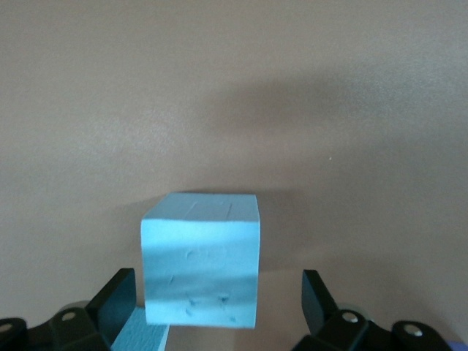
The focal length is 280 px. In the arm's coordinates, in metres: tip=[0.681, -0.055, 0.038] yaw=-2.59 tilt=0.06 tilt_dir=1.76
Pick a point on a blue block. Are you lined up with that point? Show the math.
Blue block: pixel (200, 255)
Spot straight below the gripper: (218, 285)
Gap right in the image: about -0.007 m
Gap up in the image: about 0.028 m
Image right, in the arm's axes = (cos(yaw), sin(yaw)) = (cos(-2.59), sin(-2.59)) = (-0.852, -0.524)
Image up, in the arm's axes = (-sin(yaw), cos(yaw)) = (0.524, -0.852)
Move = gap right * image right + gap up * image up = -0.007 * (-0.852, -0.524) + 0.028 * (0.524, -0.852) = (0.021, -0.020) m
Goal = tip + move = (0.681, -0.055) + (0.021, -0.020) = (0.702, -0.075) m
Distance to move = sqrt(0.021^2 + (-0.020)^2) = 0.029 m
Lined up (within 0.02 m)? 0.029 >= 0.02, so no
